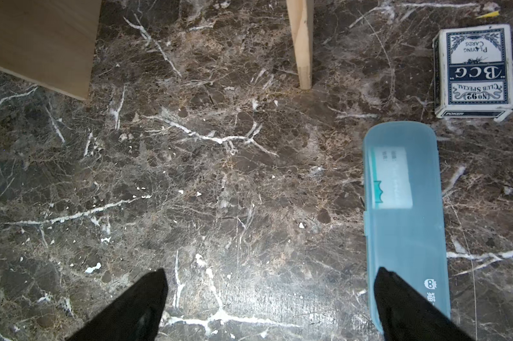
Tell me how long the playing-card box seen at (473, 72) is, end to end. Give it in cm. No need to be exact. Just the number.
9

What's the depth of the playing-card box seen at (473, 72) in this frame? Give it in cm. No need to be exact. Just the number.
24

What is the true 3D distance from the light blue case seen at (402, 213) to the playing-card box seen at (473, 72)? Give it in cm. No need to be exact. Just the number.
16

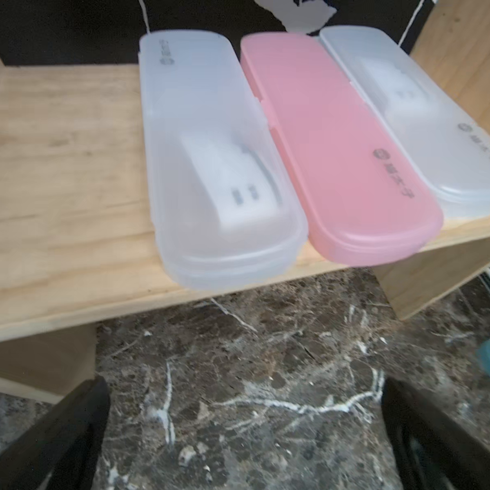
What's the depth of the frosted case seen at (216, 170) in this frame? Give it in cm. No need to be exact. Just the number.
15

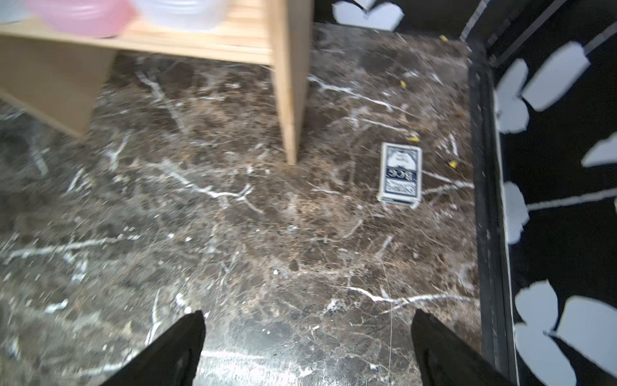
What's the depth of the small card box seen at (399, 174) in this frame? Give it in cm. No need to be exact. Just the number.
36

